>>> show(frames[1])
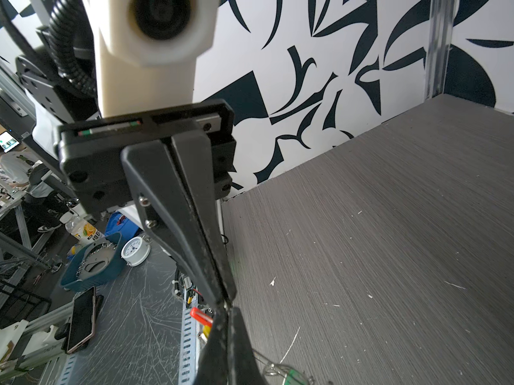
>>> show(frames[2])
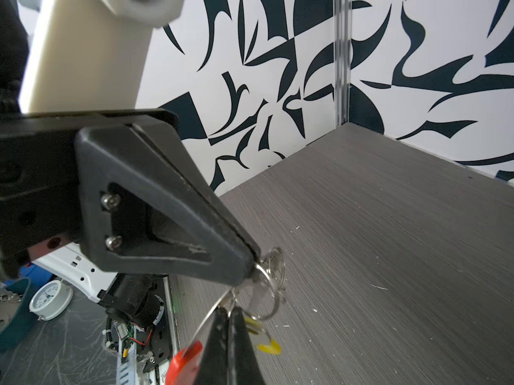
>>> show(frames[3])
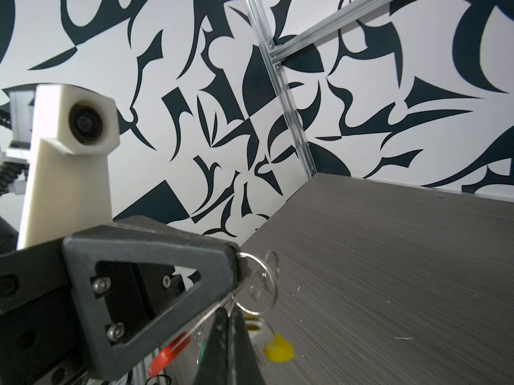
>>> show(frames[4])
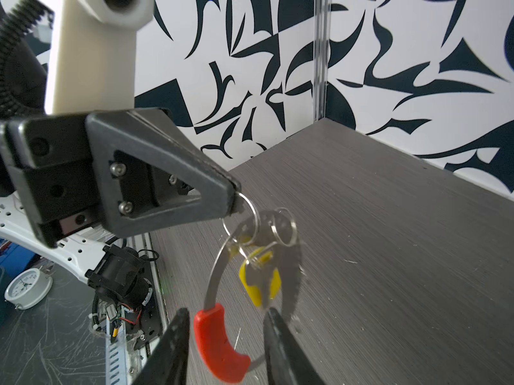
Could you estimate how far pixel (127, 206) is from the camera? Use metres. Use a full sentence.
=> The distance from the camera to pixel (127, 206) is 0.112 meters.
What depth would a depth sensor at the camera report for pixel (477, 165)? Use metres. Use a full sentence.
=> The camera depth at pixel (477, 165) is 0.559 meters.
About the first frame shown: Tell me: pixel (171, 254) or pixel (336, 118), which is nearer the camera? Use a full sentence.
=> Comparing pixel (171, 254) and pixel (336, 118), the smaller distance from the camera belongs to pixel (171, 254).
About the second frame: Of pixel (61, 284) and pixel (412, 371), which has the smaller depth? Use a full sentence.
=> Between pixel (412, 371) and pixel (61, 284), the nearer to the camera turns out to be pixel (412, 371).
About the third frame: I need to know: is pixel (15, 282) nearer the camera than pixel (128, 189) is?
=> Yes
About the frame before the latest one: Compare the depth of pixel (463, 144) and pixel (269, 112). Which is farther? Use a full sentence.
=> Between pixel (269, 112) and pixel (463, 144), the one that lies farther from the camera is pixel (269, 112).
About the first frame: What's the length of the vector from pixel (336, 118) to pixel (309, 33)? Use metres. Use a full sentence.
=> Measured point to point, pixel (336, 118) and pixel (309, 33) are 0.252 meters apart.
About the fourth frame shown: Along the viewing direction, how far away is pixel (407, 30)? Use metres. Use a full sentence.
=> Seen from the camera, pixel (407, 30) lies at a depth of 0.552 meters.
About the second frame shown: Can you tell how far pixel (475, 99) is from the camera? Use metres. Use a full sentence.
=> Measured from the camera, pixel (475, 99) is 0.511 meters away.
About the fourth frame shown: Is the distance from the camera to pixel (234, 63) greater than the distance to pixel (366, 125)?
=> No
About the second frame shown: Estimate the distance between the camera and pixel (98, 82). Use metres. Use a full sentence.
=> Pixel (98, 82) has a depth from the camera of 0.085 meters.
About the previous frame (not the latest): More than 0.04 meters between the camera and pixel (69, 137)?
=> Yes
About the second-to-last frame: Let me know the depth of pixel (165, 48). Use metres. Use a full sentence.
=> Pixel (165, 48) appears at a camera distance of 0.532 meters.
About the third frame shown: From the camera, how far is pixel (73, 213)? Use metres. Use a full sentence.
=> Pixel (73, 213) has a depth from the camera of 0.108 meters.
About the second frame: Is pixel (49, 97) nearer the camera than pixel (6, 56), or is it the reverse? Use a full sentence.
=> Looking at pixel (49, 97) and pixel (6, 56), what sits nearer the lens is pixel (49, 97).
